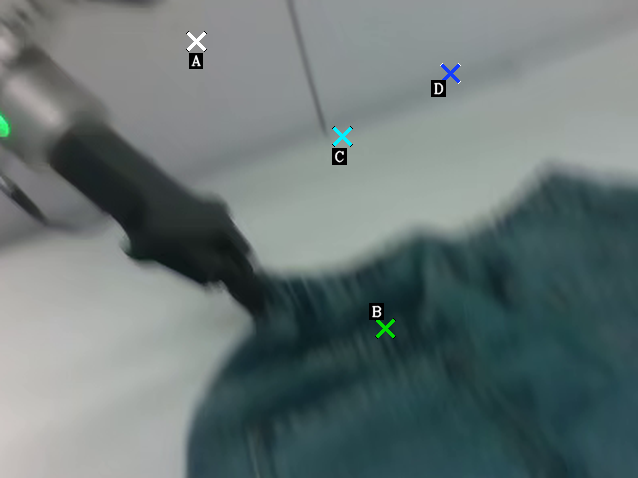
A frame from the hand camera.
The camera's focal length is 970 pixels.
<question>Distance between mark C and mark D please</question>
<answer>approximately 129 mm</answer>
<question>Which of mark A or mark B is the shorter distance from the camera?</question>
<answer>mark B</answer>
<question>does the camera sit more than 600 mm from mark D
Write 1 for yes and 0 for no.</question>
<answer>1</answer>
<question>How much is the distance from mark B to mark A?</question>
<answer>approximately 420 mm</answer>
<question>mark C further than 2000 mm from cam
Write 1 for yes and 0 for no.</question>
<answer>0</answer>
